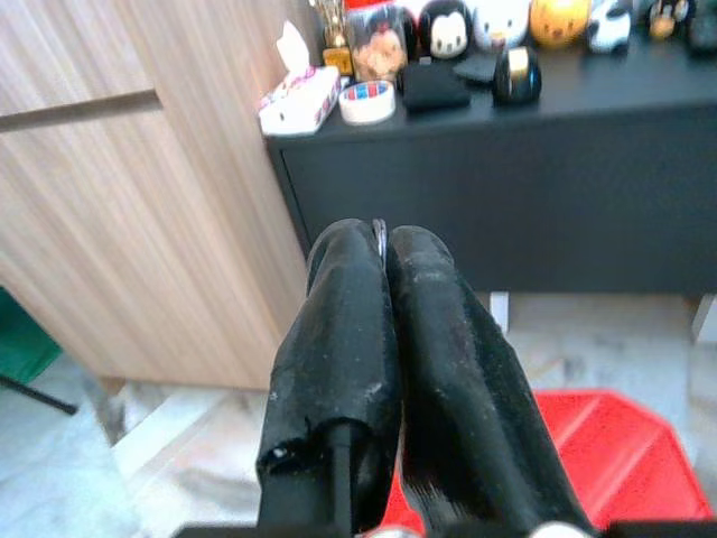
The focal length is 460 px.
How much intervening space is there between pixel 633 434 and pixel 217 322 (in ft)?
2.081

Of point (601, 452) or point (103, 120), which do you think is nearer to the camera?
point (601, 452)

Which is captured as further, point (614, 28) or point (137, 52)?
point (614, 28)

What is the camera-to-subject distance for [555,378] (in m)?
0.894

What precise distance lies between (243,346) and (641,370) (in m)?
0.768

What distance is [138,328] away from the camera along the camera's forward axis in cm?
86.6

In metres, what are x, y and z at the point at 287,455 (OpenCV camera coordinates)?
(-0.010, 0.028, 0.064)

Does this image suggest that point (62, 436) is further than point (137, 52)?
Yes

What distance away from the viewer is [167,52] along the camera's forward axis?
0.524 meters

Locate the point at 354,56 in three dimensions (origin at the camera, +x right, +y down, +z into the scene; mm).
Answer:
(-1, -372, 814)

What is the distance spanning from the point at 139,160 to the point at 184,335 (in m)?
0.377

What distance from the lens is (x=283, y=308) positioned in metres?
0.780

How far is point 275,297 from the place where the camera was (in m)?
0.752

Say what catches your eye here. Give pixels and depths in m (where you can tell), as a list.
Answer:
- tissue box (296, 99): 0.667 m
- key ring (381, 228)

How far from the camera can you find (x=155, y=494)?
88.0 cm

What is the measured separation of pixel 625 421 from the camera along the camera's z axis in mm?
370

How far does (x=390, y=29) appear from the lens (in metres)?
0.795

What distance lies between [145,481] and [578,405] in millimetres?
868
